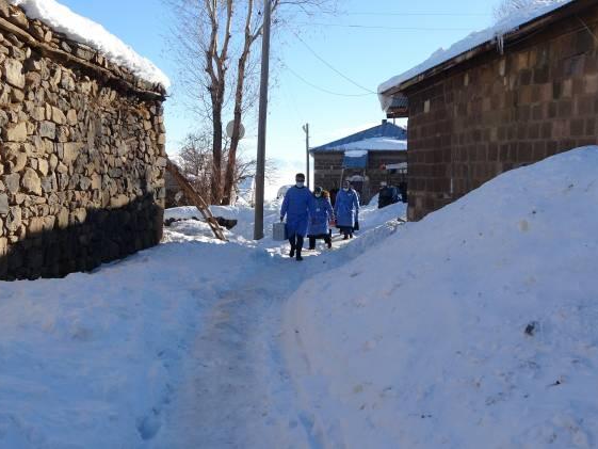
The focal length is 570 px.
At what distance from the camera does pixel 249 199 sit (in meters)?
32.9

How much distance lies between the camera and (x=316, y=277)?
7.46 m

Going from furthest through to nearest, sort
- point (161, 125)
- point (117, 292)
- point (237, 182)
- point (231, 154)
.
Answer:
point (237, 182) > point (231, 154) > point (161, 125) > point (117, 292)

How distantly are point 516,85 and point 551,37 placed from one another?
0.88 metres

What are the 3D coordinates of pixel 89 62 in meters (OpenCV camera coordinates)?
(-2.79, -2.15, 7.66)

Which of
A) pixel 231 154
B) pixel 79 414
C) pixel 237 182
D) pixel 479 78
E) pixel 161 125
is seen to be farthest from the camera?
pixel 237 182

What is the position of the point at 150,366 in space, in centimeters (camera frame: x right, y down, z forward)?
(-109, 104, 422)

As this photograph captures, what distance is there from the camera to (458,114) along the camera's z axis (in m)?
8.97

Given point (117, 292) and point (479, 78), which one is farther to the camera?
point (479, 78)

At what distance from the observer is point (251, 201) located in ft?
102

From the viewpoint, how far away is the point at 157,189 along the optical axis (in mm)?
10726

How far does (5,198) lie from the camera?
19.5 ft

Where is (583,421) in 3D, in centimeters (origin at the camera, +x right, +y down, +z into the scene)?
(123, 85, 241)

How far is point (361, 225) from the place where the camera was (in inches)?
737

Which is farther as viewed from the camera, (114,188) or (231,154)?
(231,154)

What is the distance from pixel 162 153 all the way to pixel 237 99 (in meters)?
10.5

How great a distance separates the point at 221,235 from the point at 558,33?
794 centimetres

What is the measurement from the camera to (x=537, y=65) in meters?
6.75

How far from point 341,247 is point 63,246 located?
5.59 metres

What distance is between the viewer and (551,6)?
20.2 ft

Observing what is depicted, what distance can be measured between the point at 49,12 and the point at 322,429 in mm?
5596

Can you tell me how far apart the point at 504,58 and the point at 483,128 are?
1.06 meters
